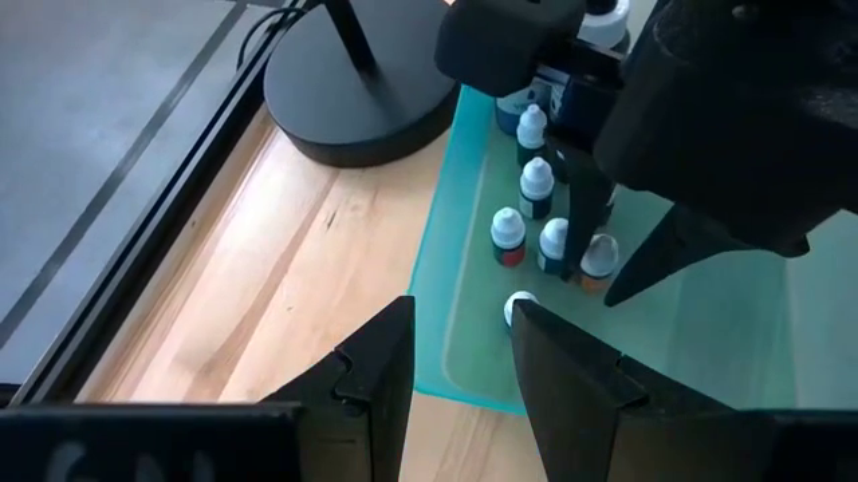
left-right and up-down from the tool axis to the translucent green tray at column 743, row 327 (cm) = right 14.6, down 5.7
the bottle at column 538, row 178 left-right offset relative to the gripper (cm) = right 4.5
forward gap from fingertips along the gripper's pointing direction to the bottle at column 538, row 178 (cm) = 13.0
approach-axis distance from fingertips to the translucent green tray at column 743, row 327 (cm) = 9.3
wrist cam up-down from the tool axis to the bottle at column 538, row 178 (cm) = up 1.1
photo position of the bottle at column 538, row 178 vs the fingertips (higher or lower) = higher
